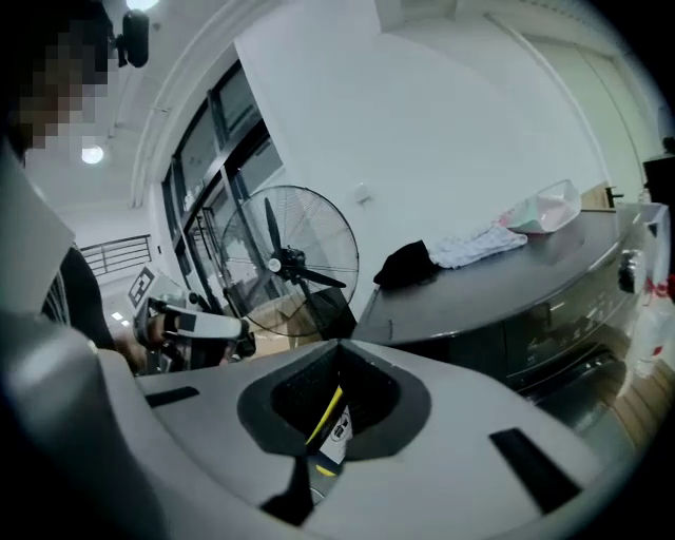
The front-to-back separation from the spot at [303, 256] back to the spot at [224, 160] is 0.674 m.
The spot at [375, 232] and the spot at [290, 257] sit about 0.508 m from each other.
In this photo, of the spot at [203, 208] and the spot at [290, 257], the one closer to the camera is the spot at [290, 257].
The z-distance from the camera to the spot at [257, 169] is 1.559 m.
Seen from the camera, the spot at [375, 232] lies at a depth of 0.920 m.
